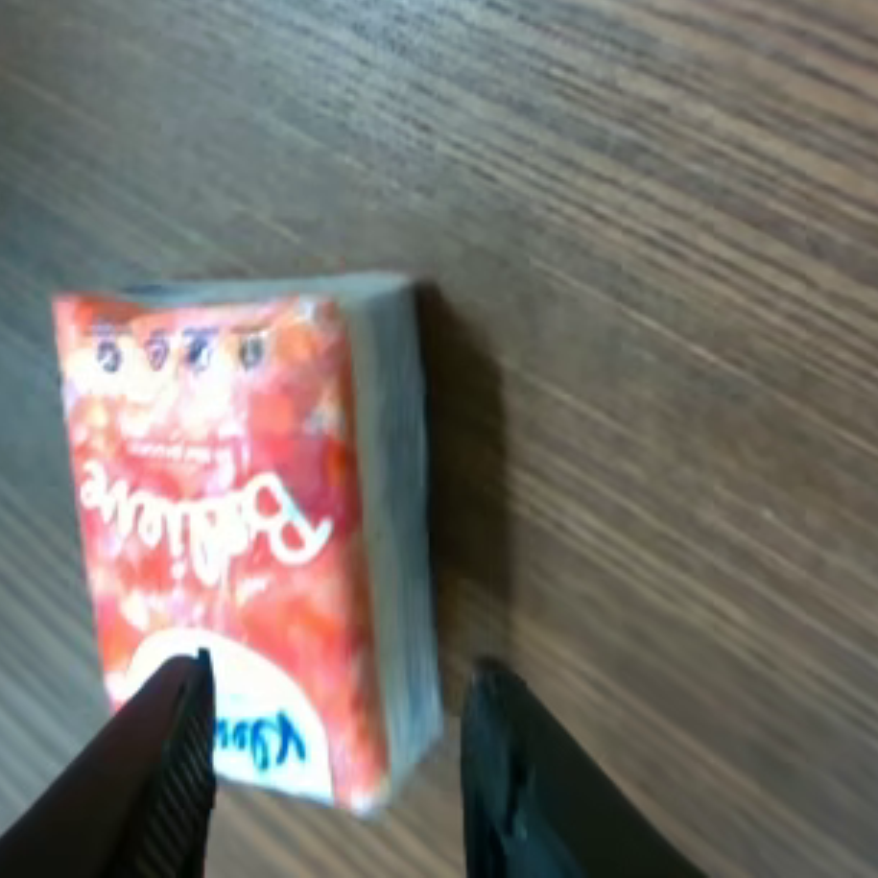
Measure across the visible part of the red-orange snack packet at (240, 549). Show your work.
Real size ≈ 4.9 cm
Edge pixels: (87, 559), (424, 538)
Size in pixels = sqrt((424 - 87)^2 + (559 - 538)^2) = 338 px
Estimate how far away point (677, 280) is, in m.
0.121
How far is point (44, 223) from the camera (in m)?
0.176
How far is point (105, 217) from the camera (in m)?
0.168
